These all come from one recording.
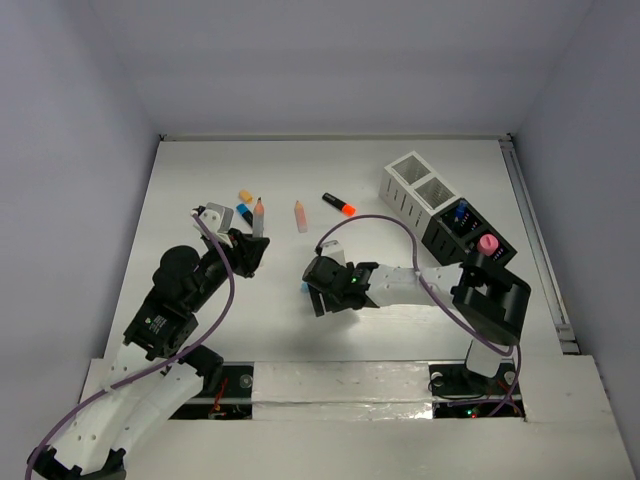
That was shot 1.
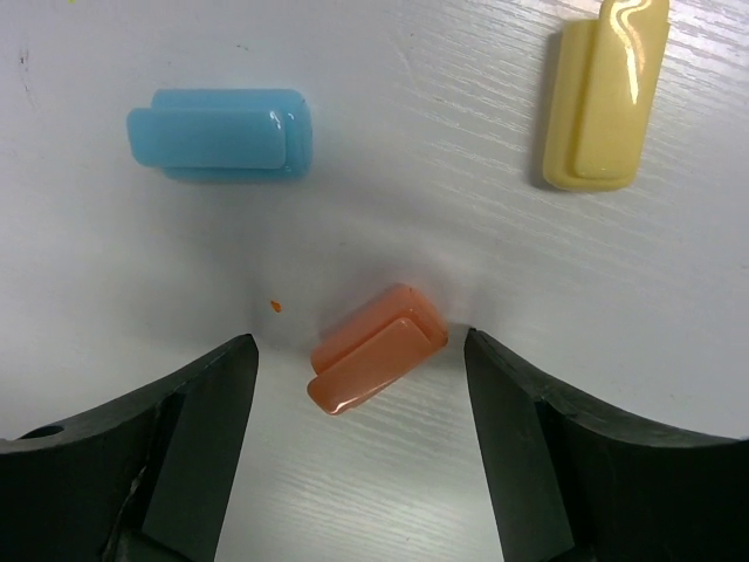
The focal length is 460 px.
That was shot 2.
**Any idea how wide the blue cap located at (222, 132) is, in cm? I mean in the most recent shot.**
~2.4 centimetres.

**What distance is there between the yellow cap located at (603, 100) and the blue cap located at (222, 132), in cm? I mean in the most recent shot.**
~9.3 centimetres.

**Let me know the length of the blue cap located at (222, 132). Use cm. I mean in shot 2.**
~4.6 centimetres.

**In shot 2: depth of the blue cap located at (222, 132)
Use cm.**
~11.6 centimetres.

